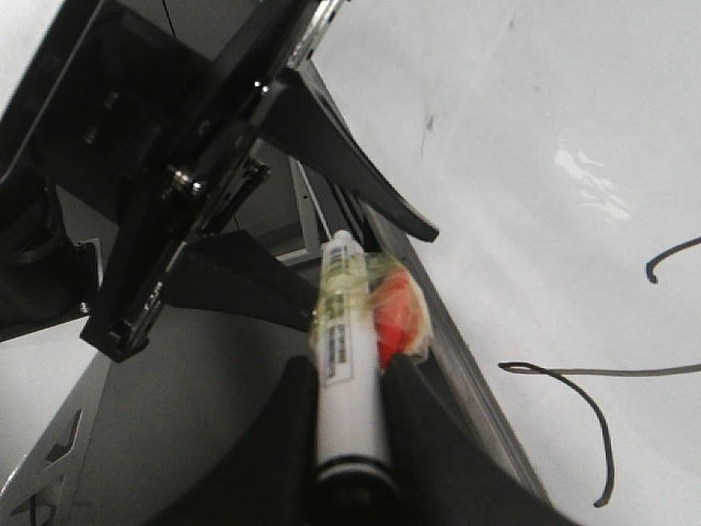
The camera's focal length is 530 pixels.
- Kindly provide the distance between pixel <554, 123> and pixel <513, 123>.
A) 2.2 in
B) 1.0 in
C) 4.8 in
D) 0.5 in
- B
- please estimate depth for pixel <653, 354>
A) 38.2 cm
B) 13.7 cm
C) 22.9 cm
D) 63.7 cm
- C
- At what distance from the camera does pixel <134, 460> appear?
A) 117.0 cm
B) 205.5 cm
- A
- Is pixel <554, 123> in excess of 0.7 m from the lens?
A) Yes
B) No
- B
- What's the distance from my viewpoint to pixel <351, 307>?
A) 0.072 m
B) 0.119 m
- B
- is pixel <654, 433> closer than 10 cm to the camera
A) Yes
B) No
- B
